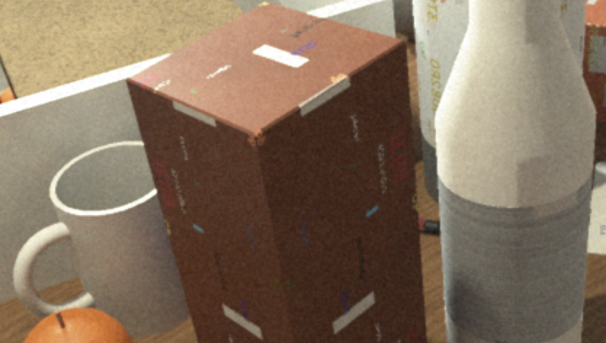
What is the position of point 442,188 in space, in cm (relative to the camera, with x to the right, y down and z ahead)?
(5.7, 0.7, 38.6)

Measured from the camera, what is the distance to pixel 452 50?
0.491m

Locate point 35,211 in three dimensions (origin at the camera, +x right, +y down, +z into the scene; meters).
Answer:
(-0.155, 0.023, 0.514)

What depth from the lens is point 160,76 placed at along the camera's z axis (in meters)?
0.318

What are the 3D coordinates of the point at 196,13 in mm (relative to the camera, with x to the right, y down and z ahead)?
(-70, -104, 603)

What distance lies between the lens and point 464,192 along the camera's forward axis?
0.371 meters

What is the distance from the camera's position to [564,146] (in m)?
0.351

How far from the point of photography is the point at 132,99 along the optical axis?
1.065 ft

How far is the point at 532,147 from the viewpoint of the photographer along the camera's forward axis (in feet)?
1.145

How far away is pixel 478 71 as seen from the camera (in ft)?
1.145

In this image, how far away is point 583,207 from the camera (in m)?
0.376

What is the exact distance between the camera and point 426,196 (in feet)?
1.868
